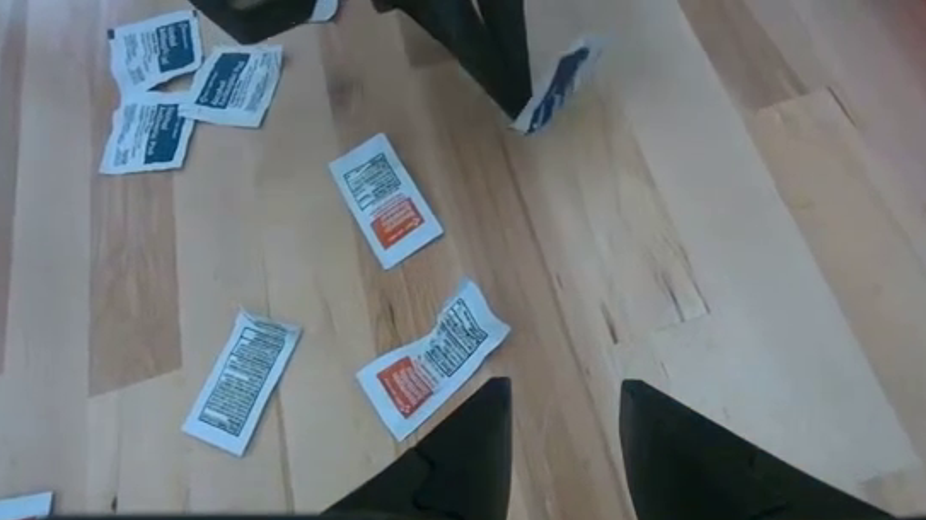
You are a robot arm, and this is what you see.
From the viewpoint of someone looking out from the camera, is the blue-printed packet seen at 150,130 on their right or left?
left

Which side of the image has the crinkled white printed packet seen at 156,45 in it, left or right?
left

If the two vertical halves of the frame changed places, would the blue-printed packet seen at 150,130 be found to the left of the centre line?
no

